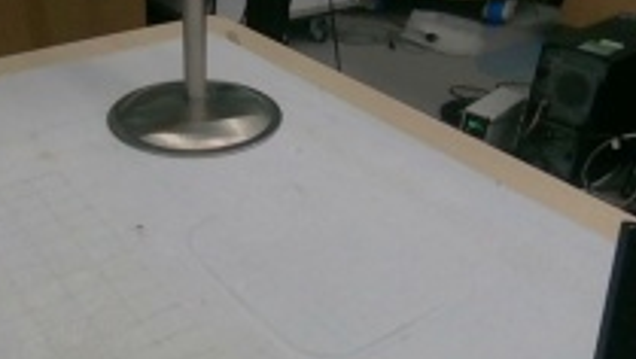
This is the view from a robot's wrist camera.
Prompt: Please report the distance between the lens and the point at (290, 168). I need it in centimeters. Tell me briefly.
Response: Along the camera's viewing axis, the point at (290, 168) is 50.1 centimeters out.

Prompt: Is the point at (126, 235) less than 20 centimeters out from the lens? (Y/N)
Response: N.

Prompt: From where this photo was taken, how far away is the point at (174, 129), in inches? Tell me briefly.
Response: The distance from the camera to the point at (174, 129) is 20.7 inches.

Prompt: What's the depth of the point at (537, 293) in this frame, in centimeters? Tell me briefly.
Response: Seen from the camera, the point at (537, 293) lies at a depth of 39.9 centimeters.

